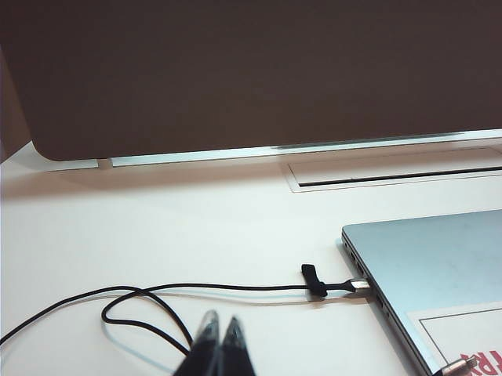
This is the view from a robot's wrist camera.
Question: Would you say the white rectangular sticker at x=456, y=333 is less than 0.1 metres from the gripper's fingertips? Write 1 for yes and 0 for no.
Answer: 0

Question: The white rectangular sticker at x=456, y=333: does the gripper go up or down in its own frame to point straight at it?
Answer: down

